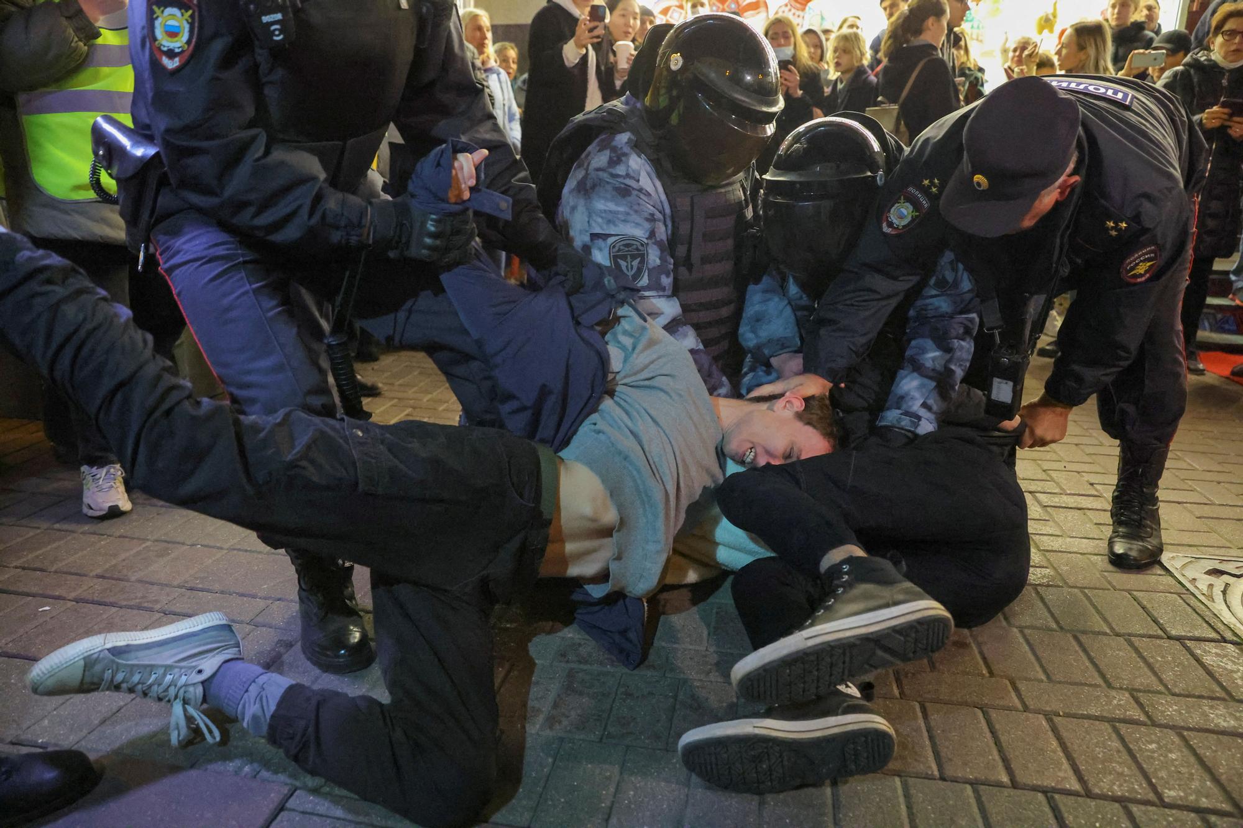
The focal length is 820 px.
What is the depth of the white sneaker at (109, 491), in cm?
317.6
